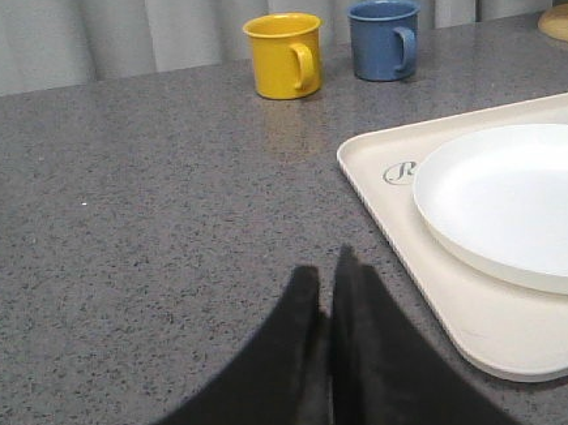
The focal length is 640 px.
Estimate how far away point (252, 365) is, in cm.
8.4
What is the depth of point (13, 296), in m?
0.385
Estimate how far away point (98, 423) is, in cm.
29.7
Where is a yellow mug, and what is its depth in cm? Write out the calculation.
Location: (282, 38)
Opposite edges: (252, 55), (319, 55)
Span in pixels = 319 - 252 = 67 px
True span ≈ 6.6 cm
Distance from the camera = focal length × true span / span in pixels = 640 × 6.6 / 67 = 63.0 cm
